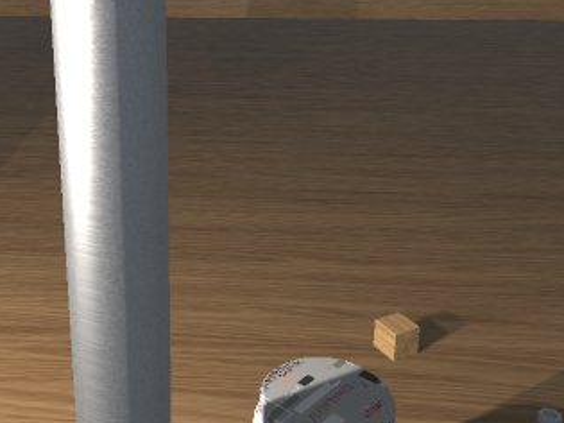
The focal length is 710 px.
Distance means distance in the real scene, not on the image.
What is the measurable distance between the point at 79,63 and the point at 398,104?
1401mm

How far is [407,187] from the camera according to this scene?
1.138 m

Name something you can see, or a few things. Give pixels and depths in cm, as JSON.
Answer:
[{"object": "cube", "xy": [396, 336], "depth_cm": 70.2}]

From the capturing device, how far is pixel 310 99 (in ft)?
5.355

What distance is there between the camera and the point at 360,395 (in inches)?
17.57

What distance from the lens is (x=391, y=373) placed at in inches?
27.33

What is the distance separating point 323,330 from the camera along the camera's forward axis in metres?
0.754

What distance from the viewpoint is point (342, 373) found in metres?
0.464

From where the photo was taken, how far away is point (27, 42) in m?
2.260

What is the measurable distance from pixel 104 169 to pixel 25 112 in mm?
1307

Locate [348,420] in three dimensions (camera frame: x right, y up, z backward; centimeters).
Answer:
(3.6, -11.7, -42.5)

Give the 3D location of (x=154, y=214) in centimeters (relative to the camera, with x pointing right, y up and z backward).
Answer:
(-5.3, -0.1, -29.3)

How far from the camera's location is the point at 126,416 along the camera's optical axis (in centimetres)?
32.1
